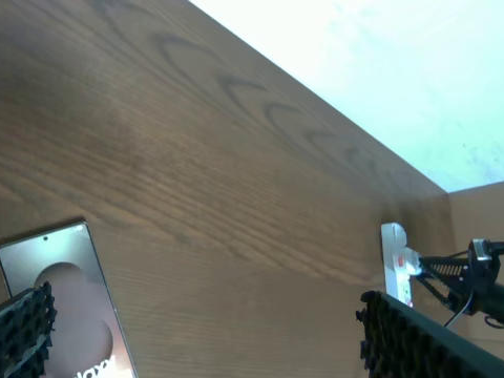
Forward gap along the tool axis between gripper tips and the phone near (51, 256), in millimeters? Along where the gripper points, the separation between its tips and the phone near (51, 256) is 177 millimeters.
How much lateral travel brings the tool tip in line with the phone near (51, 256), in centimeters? The left/right gap between the gripper fingers and the phone near (51, 256) measures 14.8 centimeters to the left.
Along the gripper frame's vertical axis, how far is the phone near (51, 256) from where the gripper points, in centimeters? The TCP, moving up or down in the gripper's own frame to center on the phone near (51, 256), needs to go 11.7 centimeters down.
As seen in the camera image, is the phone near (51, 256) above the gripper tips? Yes.
